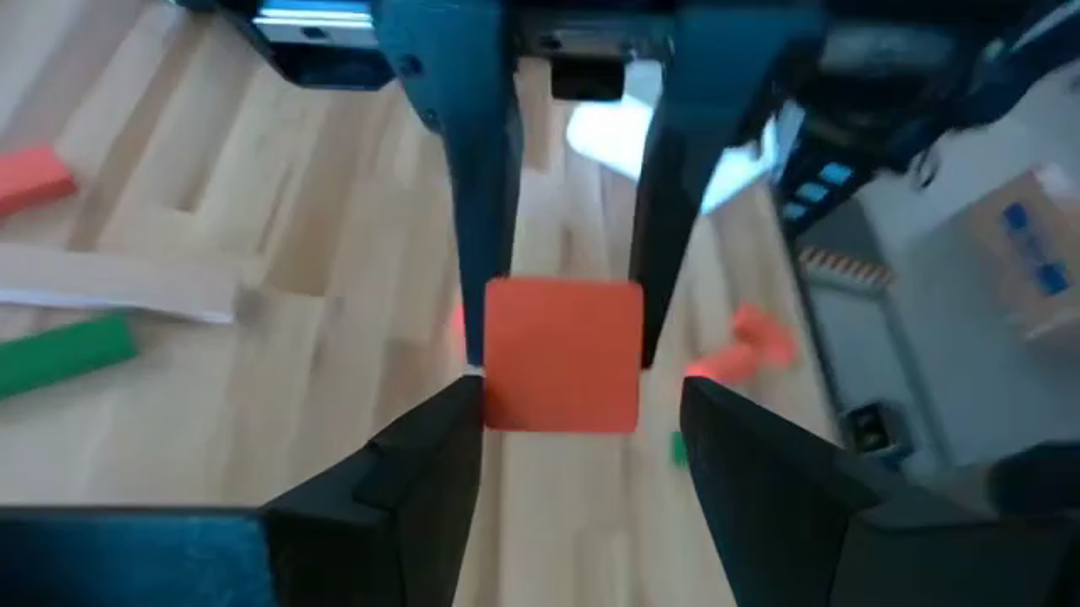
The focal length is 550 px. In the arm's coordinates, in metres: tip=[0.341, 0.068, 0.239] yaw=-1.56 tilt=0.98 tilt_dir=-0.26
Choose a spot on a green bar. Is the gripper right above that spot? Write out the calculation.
Green bar: pixel (51, 356)
Going straight down, the gripper lands at: (594, 403)
Offset right in the picture ≈ -0.194 m
Offset up in the picture ≈ 0.089 m
Picture right, in the arm's axes = (cos(yaw), sin(yaw)) = (cos(-1.56), sin(-1.56)) = (0.011, -1.000)
Picture up, in the arm's axes = (-sin(yaw), cos(yaw)) = (1.000, 0.011)
Move = offset right * picture right + offset up * picture up = -0.194 * (0.011, -1.000) + 0.089 * (1.000, 0.011) = (0.087, 0.195) m
Goal = tip + move = (0.341, 0.068) + (0.087, 0.195) = (0.428, 0.263) m
Distance to move = sqrt(0.087^2 + 0.195^2) = 0.214 m
Lined up (within 0.02 m)? 0.214 >= 0.02, so no
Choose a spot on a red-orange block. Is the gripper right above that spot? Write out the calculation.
Red-orange block: pixel (561, 322)
Going straight down, the gripper lands at: (594, 403)
Offset right in the picture ≈ -0.011 m
Offset up in the picture ≈ 0.012 m
Picture right, in the arm's axes = (cos(yaw), sin(yaw)) = (cos(-1.56), sin(-1.56)) = (0.011, -1.000)
Picture up, in the arm's axes = (-sin(yaw), cos(yaw)) = (1.000, 0.011)
Move = offset right * picture right + offset up * picture up = -0.011 * (0.011, -1.000) + 0.012 * (1.000, 0.011) = (0.012, 0.011) m
Goal = tip + move = (0.341, 0.068) + (0.012, 0.011) = (0.353, 0.079) m
Distance to move = sqrt(0.012^2 + 0.011^2) = 0.016 m
Lined up (within 0.02 m)? 0.016 < 0.02, so yes
